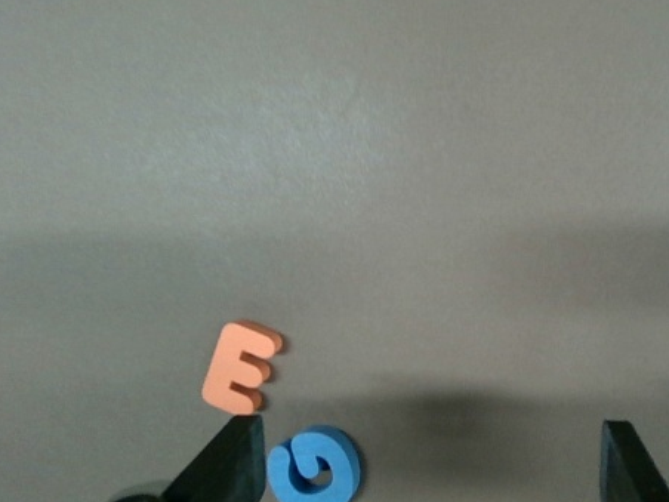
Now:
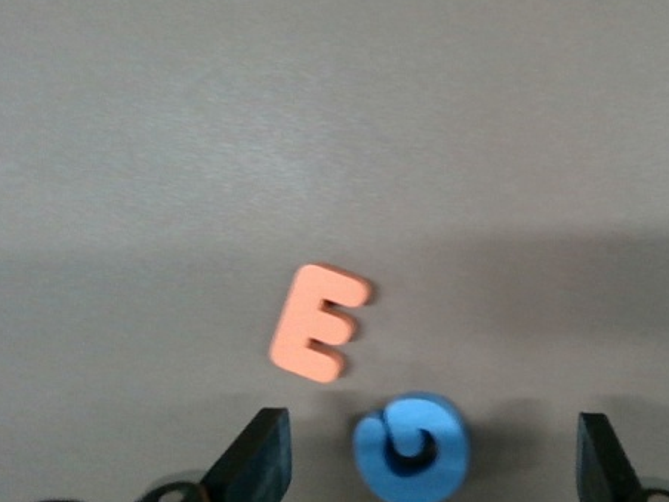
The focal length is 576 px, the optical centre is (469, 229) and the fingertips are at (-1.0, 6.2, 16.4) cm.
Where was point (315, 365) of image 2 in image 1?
[238, 402]
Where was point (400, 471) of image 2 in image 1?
[302, 489]
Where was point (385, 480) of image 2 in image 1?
[291, 496]
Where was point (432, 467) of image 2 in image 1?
[328, 486]
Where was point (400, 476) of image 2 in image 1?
[302, 493]
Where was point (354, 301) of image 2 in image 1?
[268, 352]
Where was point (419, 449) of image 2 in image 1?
[316, 472]
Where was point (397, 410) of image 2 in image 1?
[299, 441]
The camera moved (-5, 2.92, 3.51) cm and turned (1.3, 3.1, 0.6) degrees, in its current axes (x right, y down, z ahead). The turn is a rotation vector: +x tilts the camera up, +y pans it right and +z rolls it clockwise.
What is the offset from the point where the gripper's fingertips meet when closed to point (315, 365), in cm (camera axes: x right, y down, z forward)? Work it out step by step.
Same point in image 1: (238, 402)
Lens distortion: small
Corrected for the turn = (238, 402) rotated by (-1.3, -3.1, -0.6) degrees = (201, 423)
Disparity in x = 201 − 315 = -114 px
Pixels from centre = 201 − 469 = -268 px
Depth = (focal length × move right − pixels from centre × move ahead) / disparity = (576 × (-5) − (-268) × 3.51) / (-114) = (-2880 − (-940.68)) / (-114) = -1939.32 / (-114) = 17.0 cm
Right of the camera = (x − centre x) × depth / focal length = (315 − 469) × 17.0 / 576 = -4.5 cm
Down from the camera = (y − centre y) × depth / focal length = (365 − 229) × 17.0 / 576 = 4.0 cm
Offset = (right, down, depth) − fingertips = (-4.5, 4.0, 17.0) − (-1.0, 6.2, 16.4) = (-3.5, -2.2, 0.6) cm
Between the fingers? no
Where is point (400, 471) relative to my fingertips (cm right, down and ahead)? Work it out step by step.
Same point in image 1: (302, 489)
Lens distortion: small
Corrected for the turn = (302, 489) rotated by (-1.3, -3.1, -0.6) degrees = (269, 512)
Disparity in x = 269 − 400 = -131 px
Pixels from centre = 269 − 469 = -200 px
Depth = (focal length × move right − pixels from centre × move ahead) / disparity = (576 × (-5) − (-200) × 3.51) / (-131) = (-2880 − (-702)) / (-131) = -2178 / (-131) = 16.6 cm
Right of the camera = (x − centre x) × depth / focal length = (400 − 469) × 16.6 / 576 = -2.0 cm
Down from the camera = (y − centre y) × depth / focal length = (471 − 229) × 16.6 / 576 = 7.0 cm
Offset = (right, down, depth) − fingertips = (-2.0, 7.0, 16.6) − (-1.0, 6.2, 16.4) = (-1.0, 0.8, 0.2) cm
Between the fingers? yes
